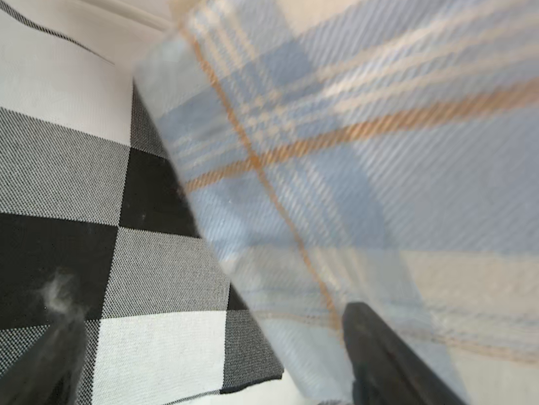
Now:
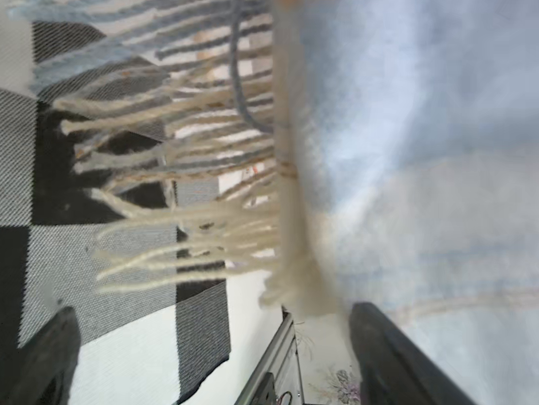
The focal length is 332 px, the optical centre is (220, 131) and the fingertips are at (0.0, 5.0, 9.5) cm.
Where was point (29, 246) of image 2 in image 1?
[116, 239]
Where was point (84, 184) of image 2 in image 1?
[157, 205]
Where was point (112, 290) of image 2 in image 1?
[172, 283]
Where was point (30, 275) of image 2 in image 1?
[115, 257]
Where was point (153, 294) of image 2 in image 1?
[206, 296]
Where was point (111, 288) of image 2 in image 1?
[171, 281]
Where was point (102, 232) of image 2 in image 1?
[167, 240]
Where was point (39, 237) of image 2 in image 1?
[122, 235]
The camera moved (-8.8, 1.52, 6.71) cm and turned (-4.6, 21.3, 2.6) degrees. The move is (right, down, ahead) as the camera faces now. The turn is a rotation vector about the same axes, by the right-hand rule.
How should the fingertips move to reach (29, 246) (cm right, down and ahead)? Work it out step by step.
Match in image 1: (116, 239)
Lens distortion: small
With the camera's turn undone = (116, 239) rotated by (4.6, -21.3, -2.6) degrees = (-34, 238)
Shift in x = -34 - 29 = -63 px
Pixels from centre = -34 - 220 = -254 px
Depth = (focal length * move right - pixels from centre * move ahead) / shift = (332 * (-8.8) - (-254) * 6.71) / (-63) = (-2921.6 - (-1704.34)) / (-63) = -1217.26 / (-63) = 19.3 cm
Right of the camera ≈ -11.1 cm
Down from the camera ≈ 6.3 cm
Offset = (right, down, depth) - fingertips = (-11.1, 6.3, 19.3) - (0.0, 5.0, 9.5) = (-11.1, 1.3, 9.8) cm
Would the fingertips close on that exact spot? no
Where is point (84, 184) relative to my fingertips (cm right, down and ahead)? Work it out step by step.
Match in image 1: (157, 205)
Lens distortion: small
With the camera's turn undone = (157, 205) rotated by (4.6, -21.3, -2.6) degrees = (18, 193)
Shift in x = 18 - 84 = -66 px
Pixels from centre = 18 - 220 = -202 px
Depth = (focal length * move right - pixels from centre * move ahead) / shift = (332 * (-8.8) - (-202) * 6.71) / (-66) = (-2921.6 - (-1355.42)) / (-66) = -1566.18 / (-66) = 23.7 cm
Right of the camera ≈ -9.6 cm
Down from the camera ≈ 3.5 cm
Offset = (right, down, depth) - fingertips = (-9.6, 3.5, 23.7) - (0.0, 5.0, 9.5) = (-9.6, -1.5, 14.2) cm
Would the fingertips close on that exact spot? no
